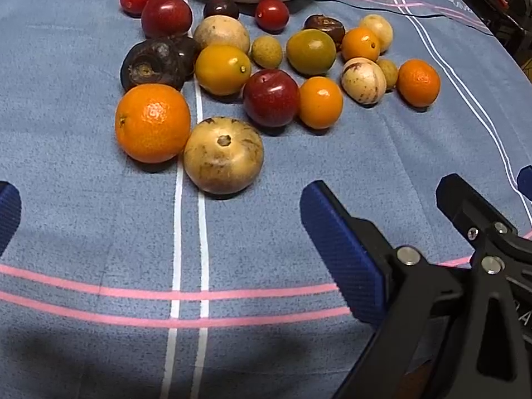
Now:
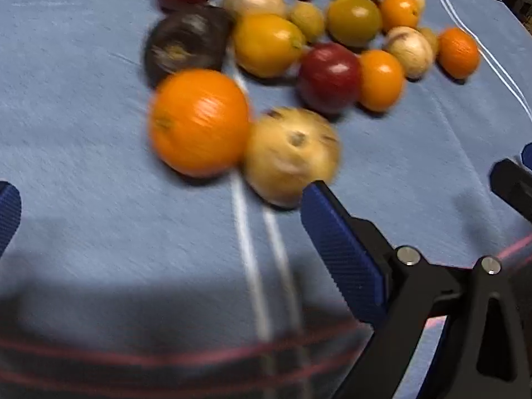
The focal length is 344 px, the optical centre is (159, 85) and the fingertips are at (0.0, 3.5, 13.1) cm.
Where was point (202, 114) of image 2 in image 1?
[148, 114]
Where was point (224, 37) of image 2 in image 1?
[189, 62]
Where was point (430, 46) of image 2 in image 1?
[384, 75]
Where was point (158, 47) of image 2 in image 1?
[132, 66]
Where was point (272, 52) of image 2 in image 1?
[223, 74]
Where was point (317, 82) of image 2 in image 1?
[255, 100]
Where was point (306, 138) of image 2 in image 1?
[231, 140]
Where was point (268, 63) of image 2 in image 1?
[220, 83]
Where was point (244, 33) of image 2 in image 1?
[202, 59]
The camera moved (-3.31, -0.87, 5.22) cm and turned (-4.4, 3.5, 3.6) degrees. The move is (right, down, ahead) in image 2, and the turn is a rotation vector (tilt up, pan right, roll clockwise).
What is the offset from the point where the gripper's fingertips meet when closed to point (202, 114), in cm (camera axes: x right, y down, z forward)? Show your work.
Match in image 1: (148, 114)
Lens distortion: small
Corrected for the turn = (148, 114) rotated by (4.4, -3.5, -3.6) degrees = (128, 89)
Shift in x = 128 − 202 = -74 px
Pixels from centre = 128 − 159 = -31 px
Depth = (focal length × move right − pixels from centre × move ahead) ÷ shift = (344 × (-3.31) − (-31) × 5.22) ÷ (-74) = (-1138.64 − (-161.82)) ÷ (-74) = -976.82 ÷ (-74) = 13.2 cm
Right of the camera = (x − centre x) × depth ÷ focal length = (202 − 159) × 13.2 ÷ 344 = 1.7 cm
Down from the camera = (y − centre y) × depth ÷ focal length = (114 − 85) × 13.2 ÷ 344 = 1.1 cm
Offset = (right, down, depth) − fingertips = (1.7, 1.1, 13.2) − (0.0, 3.5, 13.1) = (1.7, -2.4, 0.1) cm
Between the fingers? no
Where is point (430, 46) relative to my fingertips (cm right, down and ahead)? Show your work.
Match in image 1: (384, 75)
Lens distortion: too large to triangulate
Depth by eye ≈ 20.5 cm
Right of the camera ≈ 21.2 cm
Down from the camera ≈ -3.1 cm
Offset = (right, down, depth) − fingertips = (21.2, -3.1, 20.5) − (0.0, 3.5, 13.1) = (21.2, -6.6, 7.4) cm
Between the fingers? no
